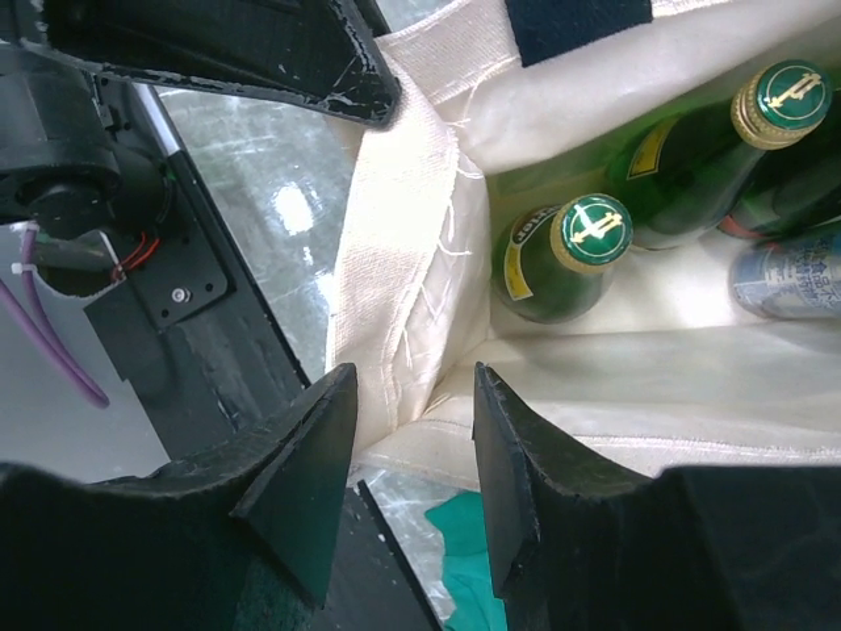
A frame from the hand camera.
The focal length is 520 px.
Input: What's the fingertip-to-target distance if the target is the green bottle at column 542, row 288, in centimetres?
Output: It's 11.8 centimetres.
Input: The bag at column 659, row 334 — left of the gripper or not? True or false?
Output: False
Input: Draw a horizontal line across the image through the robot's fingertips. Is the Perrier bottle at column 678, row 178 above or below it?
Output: In the image, the Perrier bottle at column 678, row 178 is above the robot's fingertips.
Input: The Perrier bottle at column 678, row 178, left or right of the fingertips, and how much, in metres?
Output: I'd say 0.121 metres to the right.
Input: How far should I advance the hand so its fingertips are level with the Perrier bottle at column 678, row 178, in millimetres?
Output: 122 millimetres from the fingertips.
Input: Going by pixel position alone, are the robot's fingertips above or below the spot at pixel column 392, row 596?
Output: In the photo, the robot's fingertips are above the spot at pixel column 392, row 596.
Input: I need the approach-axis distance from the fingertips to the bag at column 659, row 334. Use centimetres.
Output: The bag at column 659, row 334: 13.1 centimetres.
